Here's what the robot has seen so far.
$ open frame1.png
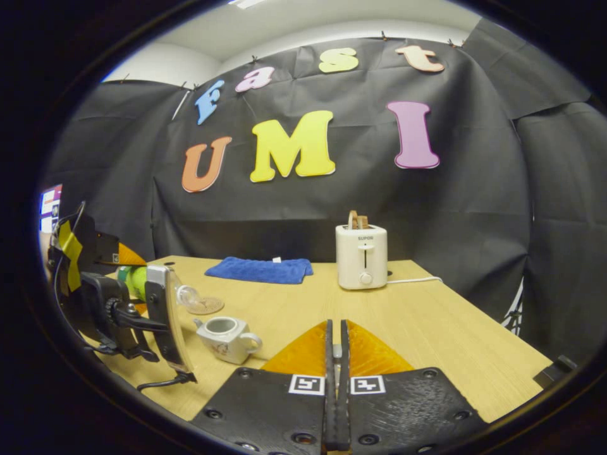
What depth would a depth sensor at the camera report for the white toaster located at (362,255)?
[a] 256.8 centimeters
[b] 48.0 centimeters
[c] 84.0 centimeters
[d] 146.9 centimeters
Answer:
[b] 48.0 centimeters
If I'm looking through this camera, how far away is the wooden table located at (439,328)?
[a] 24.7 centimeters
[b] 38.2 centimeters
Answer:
[a] 24.7 centimeters
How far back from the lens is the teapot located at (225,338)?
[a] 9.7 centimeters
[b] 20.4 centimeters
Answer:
[b] 20.4 centimeters
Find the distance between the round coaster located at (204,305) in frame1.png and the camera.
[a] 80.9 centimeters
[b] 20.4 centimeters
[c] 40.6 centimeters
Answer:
[c] 40.6 centimeters
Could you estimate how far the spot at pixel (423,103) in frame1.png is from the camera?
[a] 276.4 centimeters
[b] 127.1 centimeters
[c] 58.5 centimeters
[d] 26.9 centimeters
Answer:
[c] 58.5 centimeters
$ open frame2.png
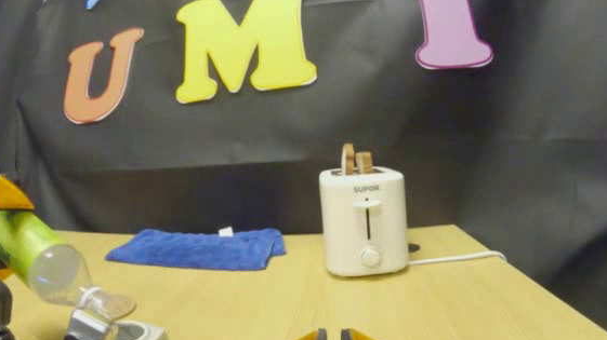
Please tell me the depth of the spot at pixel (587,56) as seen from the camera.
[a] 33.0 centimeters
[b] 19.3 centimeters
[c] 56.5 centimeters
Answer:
[c] 56.5 centimeters
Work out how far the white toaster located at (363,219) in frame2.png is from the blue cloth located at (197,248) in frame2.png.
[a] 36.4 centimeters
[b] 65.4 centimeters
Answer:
[a] 36.4 centimeters
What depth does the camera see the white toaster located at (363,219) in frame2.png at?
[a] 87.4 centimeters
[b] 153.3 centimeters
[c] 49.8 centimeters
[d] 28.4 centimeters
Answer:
[c] 49.8 centimeters
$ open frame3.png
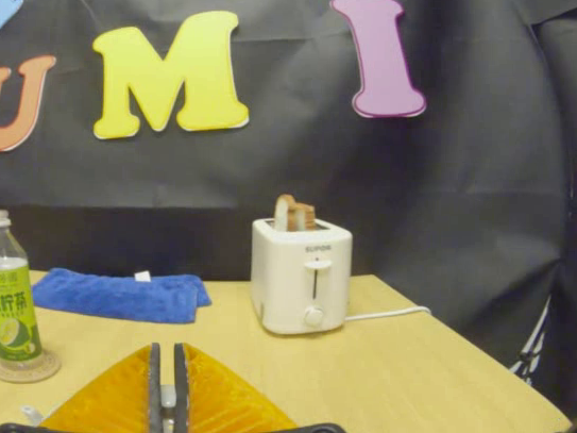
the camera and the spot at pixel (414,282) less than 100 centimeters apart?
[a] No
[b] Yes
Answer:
[b] Yes
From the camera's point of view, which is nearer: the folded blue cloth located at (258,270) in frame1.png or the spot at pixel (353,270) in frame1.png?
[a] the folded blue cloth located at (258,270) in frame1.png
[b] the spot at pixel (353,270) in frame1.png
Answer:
[b] the spot at pixel (353,270) in frame1.png
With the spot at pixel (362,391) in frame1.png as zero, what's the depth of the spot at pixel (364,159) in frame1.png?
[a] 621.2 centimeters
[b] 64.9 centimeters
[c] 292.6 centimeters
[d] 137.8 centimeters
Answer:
[b] 64.9 centimeters
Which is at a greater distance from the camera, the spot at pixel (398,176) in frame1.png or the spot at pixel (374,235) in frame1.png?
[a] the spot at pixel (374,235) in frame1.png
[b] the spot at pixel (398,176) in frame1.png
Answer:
[b] the spot at pixel (398,176) in frame1.png
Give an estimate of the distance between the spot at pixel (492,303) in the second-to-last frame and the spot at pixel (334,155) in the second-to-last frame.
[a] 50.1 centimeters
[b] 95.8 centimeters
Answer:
[a] 50.1 centimeters
